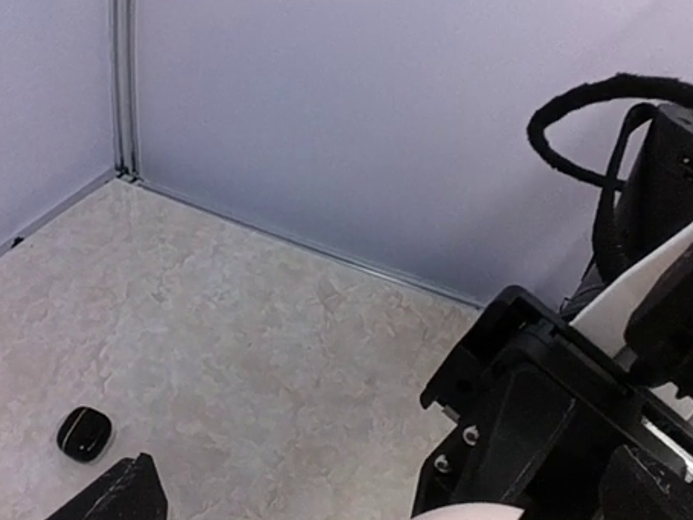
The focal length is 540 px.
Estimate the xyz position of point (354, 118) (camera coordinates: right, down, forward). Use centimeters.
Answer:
(1.0, -18.2, 67.8)

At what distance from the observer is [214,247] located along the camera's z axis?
2.333 ft

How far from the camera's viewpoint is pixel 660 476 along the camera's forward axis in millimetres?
76

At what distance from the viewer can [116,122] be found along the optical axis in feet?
2.672

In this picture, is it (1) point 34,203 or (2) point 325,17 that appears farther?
(1) point 34,203

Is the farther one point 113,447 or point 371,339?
point 371,339

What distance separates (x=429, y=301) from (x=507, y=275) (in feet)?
0.414

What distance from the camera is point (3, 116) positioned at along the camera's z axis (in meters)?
0.595

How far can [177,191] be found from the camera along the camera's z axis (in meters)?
0.865

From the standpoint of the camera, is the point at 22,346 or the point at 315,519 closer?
the point at 315,519

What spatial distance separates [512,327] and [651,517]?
0.093m

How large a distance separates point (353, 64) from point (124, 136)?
1.400 ft

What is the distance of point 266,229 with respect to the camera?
0.834m

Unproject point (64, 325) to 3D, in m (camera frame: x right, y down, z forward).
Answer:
(-0.323, 0.079, 0.560)

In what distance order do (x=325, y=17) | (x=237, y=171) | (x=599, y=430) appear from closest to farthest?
(x=599, y=430), (x=325, y=17), (x=237, y=171)

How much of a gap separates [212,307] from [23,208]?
34.2cm

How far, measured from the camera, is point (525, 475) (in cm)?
12.4

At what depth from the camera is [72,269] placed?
63.2cm

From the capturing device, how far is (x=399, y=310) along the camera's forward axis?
0.661m

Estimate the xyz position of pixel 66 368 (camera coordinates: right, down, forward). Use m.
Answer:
(-0.298, 0.118, 0.516)

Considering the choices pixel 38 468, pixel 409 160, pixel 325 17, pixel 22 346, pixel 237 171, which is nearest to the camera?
pixel 38 468

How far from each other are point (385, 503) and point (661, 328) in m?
0.404

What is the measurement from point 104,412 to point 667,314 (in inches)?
20.01
